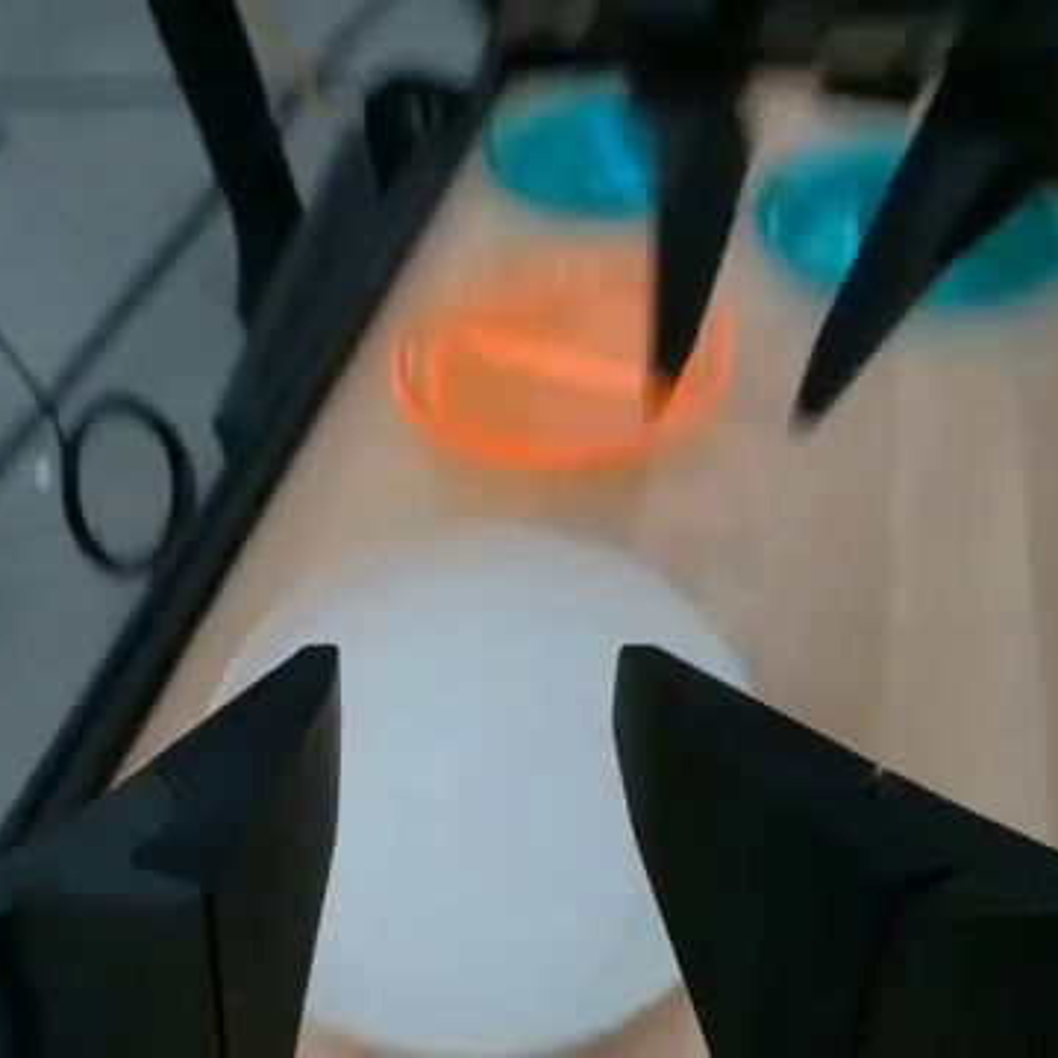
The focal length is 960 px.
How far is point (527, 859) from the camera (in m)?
0.305
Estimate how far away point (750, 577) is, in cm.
36.3
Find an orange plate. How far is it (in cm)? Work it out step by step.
Pixel: (521, 365)
Edges: (392, 360), (730, 360)
Apparent size = 730 − 392 = 338 px
Physical size ≈ 16.1 cm
Distance = focal length × physical size / apparent size = 960 × 16.1 / 338 = 45.7 cm
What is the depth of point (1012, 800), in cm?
29.2
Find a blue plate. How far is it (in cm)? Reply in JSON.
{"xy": [821, 192], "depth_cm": 50.8}
